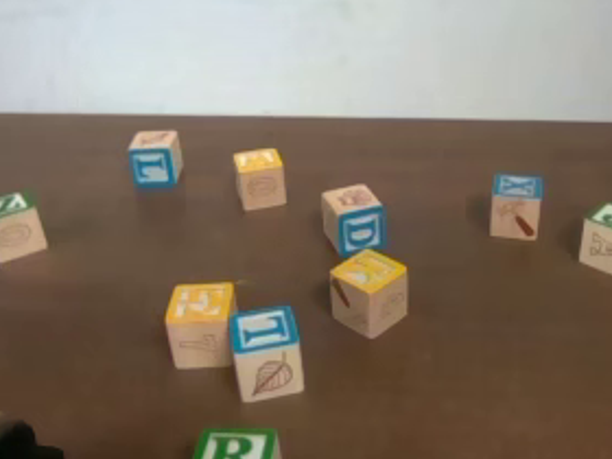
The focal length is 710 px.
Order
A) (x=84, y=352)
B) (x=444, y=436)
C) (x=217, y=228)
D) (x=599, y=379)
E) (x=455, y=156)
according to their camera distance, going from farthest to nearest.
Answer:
(x=455, y=156), (x=217, y=228), (x=84, y=352), (x=599, y=379), (x=444, y=436)

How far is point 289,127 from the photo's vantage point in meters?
0.616

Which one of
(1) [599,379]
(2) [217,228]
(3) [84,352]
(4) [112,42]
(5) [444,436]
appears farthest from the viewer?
(4) [112,42]

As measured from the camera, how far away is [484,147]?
558mm

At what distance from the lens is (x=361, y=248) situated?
438mm

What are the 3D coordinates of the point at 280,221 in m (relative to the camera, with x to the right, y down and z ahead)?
(-0.015, -0.005, 0.483)

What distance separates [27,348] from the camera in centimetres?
39.2

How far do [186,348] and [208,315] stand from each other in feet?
0.069

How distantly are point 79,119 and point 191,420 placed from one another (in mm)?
407

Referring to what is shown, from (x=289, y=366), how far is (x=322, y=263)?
113mm

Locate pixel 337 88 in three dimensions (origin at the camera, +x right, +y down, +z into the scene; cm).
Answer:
(2.9, -12.3, 61.6)

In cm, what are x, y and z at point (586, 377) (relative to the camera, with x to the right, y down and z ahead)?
(13.7, 7.2, 33.4)

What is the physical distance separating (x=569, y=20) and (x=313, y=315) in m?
0.337

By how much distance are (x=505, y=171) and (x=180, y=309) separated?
0.920ft

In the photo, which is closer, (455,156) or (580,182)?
(580,182)

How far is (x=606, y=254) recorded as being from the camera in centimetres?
40.0

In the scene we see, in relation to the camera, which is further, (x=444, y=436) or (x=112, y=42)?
(x=112, y=42)

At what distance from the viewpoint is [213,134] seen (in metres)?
0.613

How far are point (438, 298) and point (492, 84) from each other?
0.265 meters

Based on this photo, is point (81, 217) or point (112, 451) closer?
point (112, 451)

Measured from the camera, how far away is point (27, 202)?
467 millimetres

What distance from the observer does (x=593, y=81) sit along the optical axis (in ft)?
1.873

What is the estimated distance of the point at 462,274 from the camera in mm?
414
